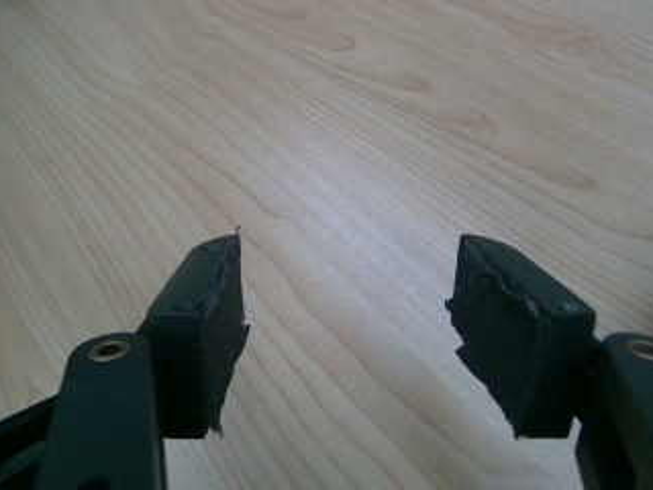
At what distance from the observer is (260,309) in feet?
0.593

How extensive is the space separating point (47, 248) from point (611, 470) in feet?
0.781

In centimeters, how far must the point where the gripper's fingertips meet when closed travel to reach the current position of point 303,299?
6.9

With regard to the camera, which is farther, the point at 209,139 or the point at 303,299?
the point at 209,139

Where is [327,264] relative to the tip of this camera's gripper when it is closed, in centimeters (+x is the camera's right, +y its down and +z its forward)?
(-0.5, 0.2, 7.1)

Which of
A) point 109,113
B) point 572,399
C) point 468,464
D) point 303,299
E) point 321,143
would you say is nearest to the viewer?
point 572,399

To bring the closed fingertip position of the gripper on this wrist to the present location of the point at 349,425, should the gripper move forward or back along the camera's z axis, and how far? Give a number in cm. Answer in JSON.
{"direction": "forward", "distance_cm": 4.3}

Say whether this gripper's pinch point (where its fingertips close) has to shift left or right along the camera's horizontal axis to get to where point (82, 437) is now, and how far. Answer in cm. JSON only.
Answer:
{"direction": "left", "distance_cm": 3.0}

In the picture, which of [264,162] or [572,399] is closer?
[572,399]

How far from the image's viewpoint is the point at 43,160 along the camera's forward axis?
0.244 meters

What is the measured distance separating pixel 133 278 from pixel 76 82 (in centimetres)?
15.0

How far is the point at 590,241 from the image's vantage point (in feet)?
0.544

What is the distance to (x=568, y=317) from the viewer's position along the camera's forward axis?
6.9 centimetres

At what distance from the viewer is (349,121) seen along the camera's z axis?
8.36 inches

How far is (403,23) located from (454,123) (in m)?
0.072

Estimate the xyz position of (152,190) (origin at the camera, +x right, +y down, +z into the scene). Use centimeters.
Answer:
(-8.7, -2.7, 21.9)

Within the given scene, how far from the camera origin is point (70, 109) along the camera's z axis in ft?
0.847

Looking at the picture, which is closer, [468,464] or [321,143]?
[468,464]

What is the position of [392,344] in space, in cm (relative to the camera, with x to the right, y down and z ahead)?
(2.4, 3.6, 16.4)

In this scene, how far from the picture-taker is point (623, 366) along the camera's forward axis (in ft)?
0.207

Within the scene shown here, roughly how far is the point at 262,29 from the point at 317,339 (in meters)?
0.184

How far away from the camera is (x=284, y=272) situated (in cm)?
18.5

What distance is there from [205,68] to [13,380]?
0.604ft

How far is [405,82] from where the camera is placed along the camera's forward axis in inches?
8.49

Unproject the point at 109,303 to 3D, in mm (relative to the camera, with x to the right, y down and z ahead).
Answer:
(-98, 26, 196)

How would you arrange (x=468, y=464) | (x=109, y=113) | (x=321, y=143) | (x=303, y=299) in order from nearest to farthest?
(x=468, y=464) → (x=303, y=299) → (x=321, y=143) → (x=109, y=113)

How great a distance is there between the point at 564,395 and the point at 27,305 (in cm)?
22.3
